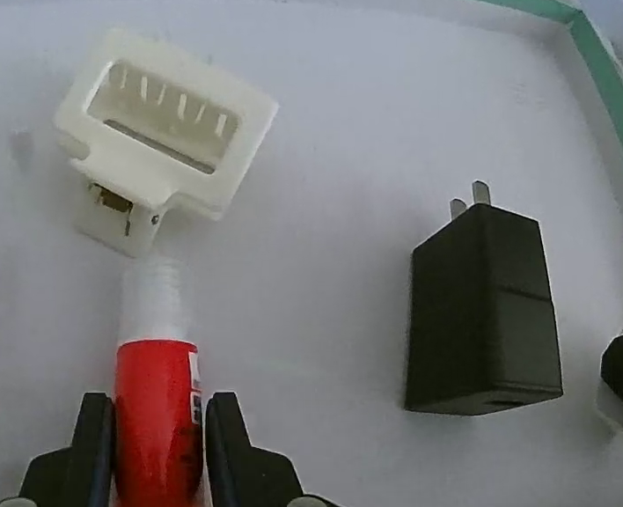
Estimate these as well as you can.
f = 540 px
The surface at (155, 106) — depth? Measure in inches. 5.1 in.
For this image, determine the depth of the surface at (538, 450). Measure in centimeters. 17.3 cm.
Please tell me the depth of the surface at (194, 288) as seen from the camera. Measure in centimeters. 14.3 cm.
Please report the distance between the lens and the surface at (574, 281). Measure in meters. 0.203 m.
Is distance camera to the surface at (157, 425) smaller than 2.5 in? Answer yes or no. No.
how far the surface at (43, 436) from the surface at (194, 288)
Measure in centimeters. 5.6 cm.
